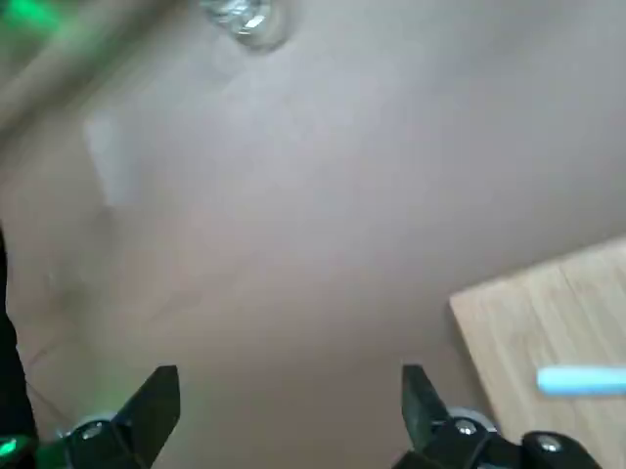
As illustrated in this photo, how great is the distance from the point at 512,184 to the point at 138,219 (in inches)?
20.88

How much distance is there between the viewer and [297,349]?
0.484 meters

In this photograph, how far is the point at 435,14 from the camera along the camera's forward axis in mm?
425

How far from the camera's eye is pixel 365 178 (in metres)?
0.453

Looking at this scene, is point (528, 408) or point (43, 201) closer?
point (528, 408)

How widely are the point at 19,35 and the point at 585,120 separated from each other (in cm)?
96.9

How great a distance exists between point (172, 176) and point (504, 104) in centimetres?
45.5

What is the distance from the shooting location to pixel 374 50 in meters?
0.452

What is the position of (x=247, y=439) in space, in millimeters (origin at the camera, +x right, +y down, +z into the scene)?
(-90, 276, 511)

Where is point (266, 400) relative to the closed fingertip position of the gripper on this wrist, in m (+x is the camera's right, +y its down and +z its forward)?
(-0.055, 0.163, 0.345)

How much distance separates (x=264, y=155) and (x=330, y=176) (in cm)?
10.1

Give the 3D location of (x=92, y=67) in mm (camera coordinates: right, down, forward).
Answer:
(-388, -295, 657)

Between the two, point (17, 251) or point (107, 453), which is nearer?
point (107, 453)

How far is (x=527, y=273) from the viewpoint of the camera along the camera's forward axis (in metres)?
0.372

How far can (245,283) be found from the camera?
0.518m

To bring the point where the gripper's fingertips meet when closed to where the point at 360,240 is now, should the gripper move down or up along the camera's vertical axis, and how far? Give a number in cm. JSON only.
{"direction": "up", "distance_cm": 4.9}

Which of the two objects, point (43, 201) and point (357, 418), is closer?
point (357, 418)

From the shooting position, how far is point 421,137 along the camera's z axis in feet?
1.404

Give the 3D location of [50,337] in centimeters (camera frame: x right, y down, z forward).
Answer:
(-48.1, 18.5, 68.4)

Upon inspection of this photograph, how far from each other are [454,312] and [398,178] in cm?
16.0

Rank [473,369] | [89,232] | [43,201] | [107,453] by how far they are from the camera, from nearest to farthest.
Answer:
[107,453] < [473,369] < [89,232] < [43,201]

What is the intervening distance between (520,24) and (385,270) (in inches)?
11.61

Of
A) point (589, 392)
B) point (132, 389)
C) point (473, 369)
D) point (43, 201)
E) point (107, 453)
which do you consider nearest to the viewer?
point (107, 453)

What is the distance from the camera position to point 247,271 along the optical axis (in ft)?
1.695

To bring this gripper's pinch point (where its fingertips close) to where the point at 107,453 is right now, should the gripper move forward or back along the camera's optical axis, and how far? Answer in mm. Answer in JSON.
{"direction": "back", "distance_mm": 69}

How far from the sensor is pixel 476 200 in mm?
403

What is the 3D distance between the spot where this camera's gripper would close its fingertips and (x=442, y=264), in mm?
301
